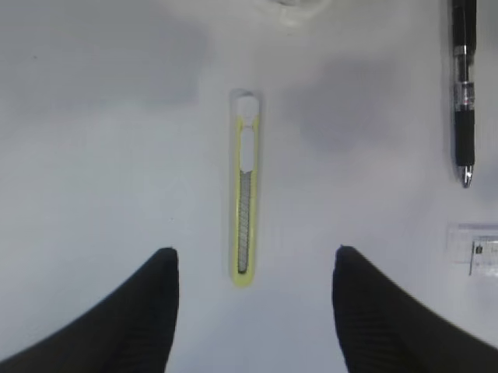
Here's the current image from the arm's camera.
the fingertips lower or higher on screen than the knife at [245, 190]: lower
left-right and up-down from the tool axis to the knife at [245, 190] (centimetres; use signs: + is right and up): [-0.6, -3.0]
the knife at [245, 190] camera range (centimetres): 25.6
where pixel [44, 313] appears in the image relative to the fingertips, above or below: below
